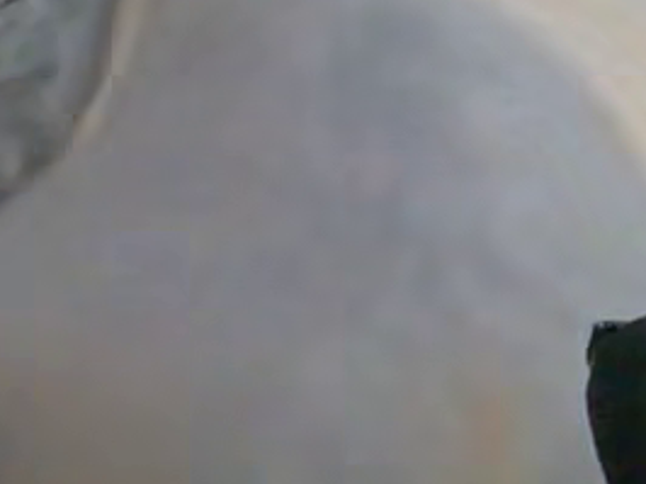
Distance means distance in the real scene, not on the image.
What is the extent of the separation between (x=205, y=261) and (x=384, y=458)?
48mm

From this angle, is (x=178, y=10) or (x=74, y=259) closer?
(x=74, y=259)

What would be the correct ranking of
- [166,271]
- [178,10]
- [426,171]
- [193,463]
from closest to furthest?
1. [193,463]
2. [166,271]
3. [426,171]
4. [178,10]

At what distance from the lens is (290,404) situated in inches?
5.88

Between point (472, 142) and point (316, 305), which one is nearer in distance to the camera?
point (316, 305)

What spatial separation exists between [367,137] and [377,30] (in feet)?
0.189

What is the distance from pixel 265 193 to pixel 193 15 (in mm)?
105

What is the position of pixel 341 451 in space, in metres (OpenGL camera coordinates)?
(0.003, -0.031, -0.147)

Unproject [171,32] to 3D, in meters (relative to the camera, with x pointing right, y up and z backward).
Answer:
(-0.042, 0.058, -0.277)

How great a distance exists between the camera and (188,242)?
0.179 metres

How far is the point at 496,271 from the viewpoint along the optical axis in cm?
19.8

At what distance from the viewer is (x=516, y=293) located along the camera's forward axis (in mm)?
195

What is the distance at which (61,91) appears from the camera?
28.2cm

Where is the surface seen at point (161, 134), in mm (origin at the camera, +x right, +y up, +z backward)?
(-36, 24, -222)

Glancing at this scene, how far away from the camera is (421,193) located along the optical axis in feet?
0.693

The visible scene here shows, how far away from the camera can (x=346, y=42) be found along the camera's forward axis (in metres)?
0.263

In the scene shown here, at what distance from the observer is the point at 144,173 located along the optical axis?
0.205 m

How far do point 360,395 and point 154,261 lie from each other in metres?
0.043

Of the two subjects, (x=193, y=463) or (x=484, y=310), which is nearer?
(x=193, y=463)

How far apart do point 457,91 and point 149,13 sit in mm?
101

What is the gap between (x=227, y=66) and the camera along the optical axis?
0.825 feet

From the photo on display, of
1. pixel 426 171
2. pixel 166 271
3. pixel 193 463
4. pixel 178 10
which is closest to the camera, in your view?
pixel 193 463

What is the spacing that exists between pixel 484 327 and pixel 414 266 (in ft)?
0.058
